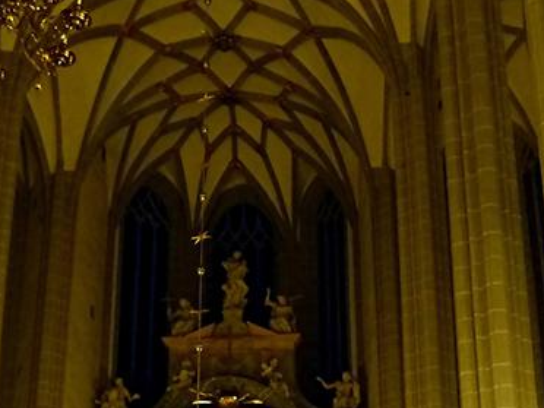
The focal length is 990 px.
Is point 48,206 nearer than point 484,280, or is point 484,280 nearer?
point 484,280

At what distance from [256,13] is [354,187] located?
511cm

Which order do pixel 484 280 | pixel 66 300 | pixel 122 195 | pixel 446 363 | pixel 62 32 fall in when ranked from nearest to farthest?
1. pixel 62 32
2. pixel 484 280
3. pixel 446 363
4. pixel 66 300
5. pixel 122 195

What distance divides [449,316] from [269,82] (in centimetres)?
916

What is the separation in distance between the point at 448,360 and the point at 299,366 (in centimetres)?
824

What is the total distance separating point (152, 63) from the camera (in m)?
22.3

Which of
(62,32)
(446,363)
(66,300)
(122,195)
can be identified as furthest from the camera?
(122,195)

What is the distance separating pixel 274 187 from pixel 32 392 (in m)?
8.66

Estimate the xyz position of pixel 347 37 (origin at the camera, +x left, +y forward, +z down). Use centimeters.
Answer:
(-154, 2036, -333)

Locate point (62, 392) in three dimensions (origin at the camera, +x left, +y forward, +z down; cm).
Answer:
(415, 1989, 376)

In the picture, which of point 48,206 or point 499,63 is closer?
point 499,63

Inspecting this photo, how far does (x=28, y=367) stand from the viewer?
20.1m

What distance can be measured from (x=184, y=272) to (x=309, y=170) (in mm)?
4079

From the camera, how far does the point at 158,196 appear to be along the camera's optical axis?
25686 mm

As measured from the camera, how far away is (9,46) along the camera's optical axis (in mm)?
18793

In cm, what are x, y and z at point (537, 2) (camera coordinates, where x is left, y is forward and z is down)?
(-233, 874, -177)

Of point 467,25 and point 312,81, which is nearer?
point 467,25

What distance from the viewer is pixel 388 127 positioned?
21420 millimetres

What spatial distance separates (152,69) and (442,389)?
10.6 meters

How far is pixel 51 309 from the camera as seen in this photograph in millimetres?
20515

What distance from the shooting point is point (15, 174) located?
17.0 m

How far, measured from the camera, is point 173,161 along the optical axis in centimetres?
2543

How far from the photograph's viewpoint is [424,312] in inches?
623
